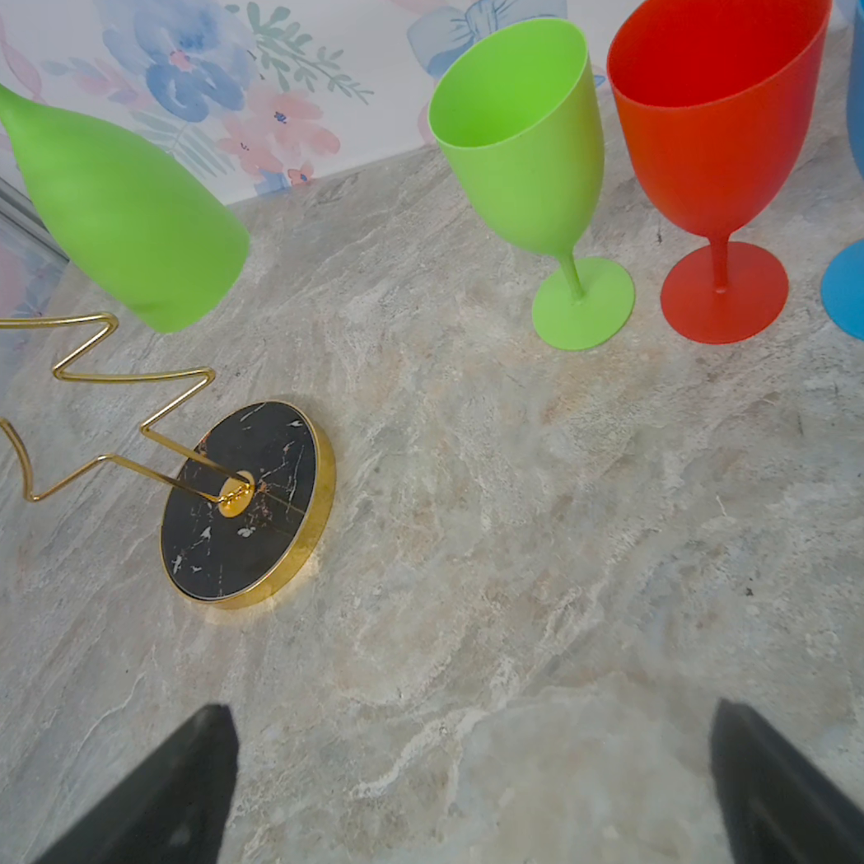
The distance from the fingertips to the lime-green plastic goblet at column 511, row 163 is 231 millimetres.
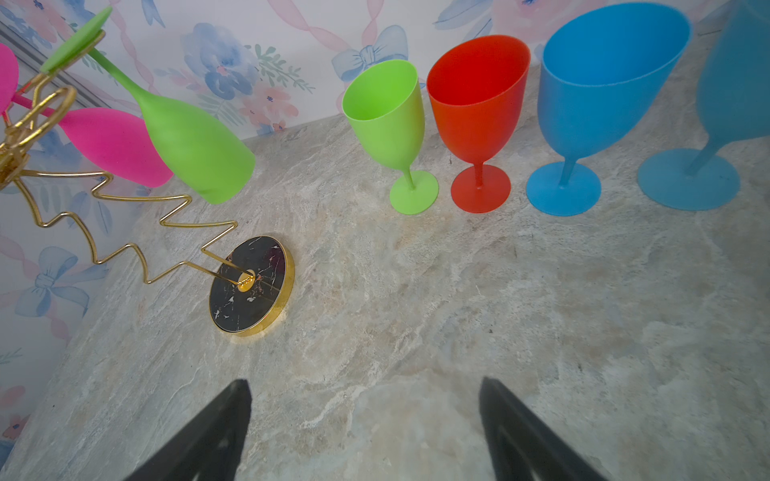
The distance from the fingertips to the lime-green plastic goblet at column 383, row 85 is 304 millimetres.
